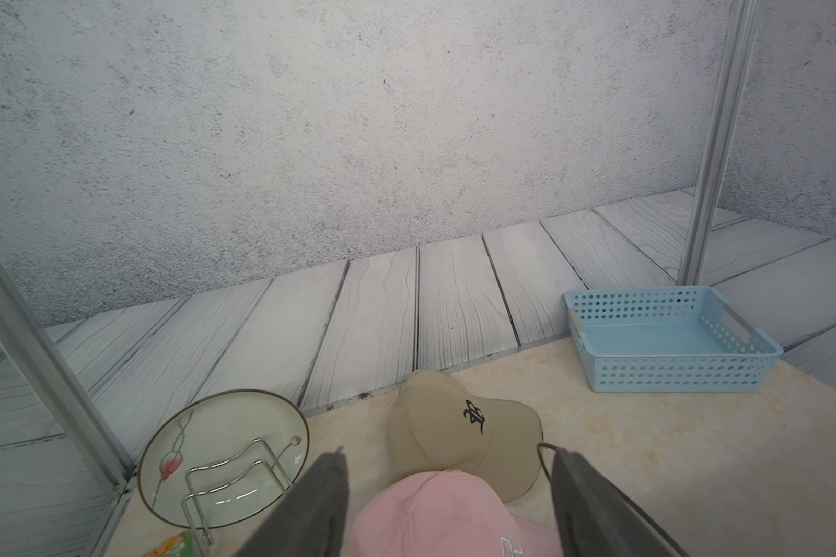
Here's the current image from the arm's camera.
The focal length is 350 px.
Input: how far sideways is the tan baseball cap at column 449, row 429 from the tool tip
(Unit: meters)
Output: Right 0.015 meters.
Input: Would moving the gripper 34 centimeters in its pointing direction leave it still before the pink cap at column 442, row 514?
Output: Nope.
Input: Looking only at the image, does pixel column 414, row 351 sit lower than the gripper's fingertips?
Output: Nope.
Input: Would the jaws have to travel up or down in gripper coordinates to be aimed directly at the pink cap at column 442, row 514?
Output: Down.
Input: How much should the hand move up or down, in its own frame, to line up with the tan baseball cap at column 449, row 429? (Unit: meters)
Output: Down 0.311 meters.
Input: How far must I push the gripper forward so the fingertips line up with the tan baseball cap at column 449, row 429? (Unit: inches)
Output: ~10.3 inches.
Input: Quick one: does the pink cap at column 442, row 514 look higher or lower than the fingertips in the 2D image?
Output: Lower.
